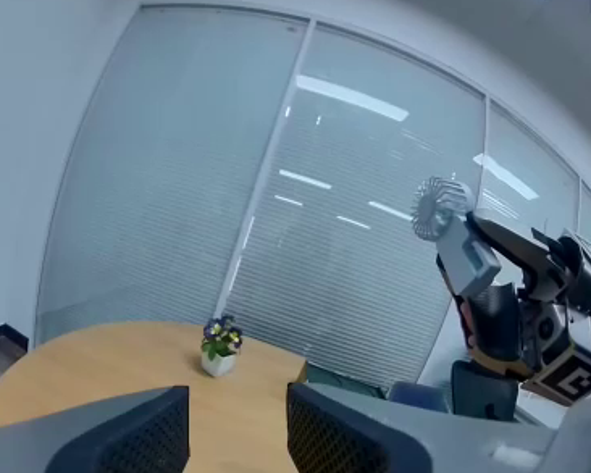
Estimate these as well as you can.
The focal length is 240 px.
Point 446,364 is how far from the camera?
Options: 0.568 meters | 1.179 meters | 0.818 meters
1.179 meters
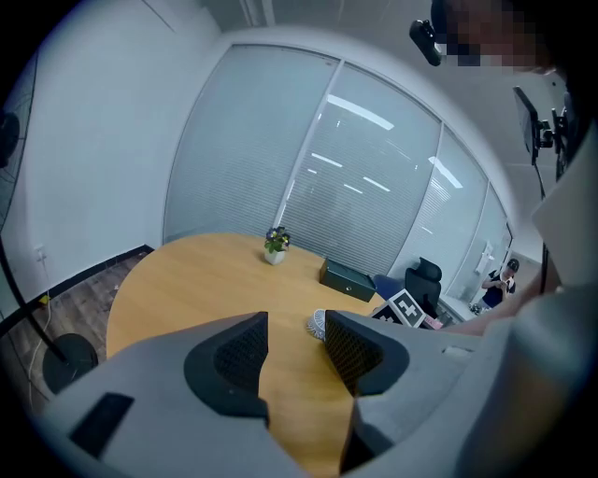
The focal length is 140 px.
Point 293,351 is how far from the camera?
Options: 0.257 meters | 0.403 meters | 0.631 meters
0.257 meters
